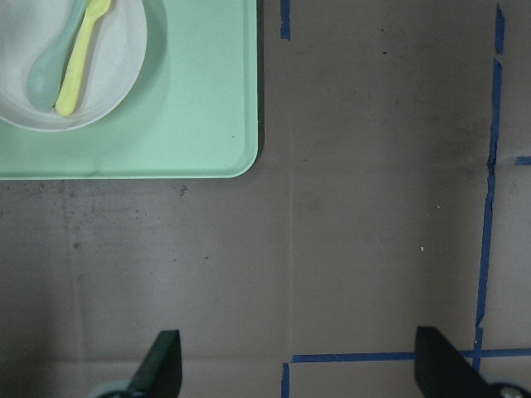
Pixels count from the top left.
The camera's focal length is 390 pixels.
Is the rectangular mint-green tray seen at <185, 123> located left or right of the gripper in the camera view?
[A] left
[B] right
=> A
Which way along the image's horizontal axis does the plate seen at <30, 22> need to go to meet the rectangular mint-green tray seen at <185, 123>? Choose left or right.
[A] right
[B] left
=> A
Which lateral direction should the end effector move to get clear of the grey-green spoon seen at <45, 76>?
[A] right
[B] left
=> A
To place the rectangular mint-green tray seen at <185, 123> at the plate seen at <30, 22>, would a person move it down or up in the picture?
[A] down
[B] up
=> B
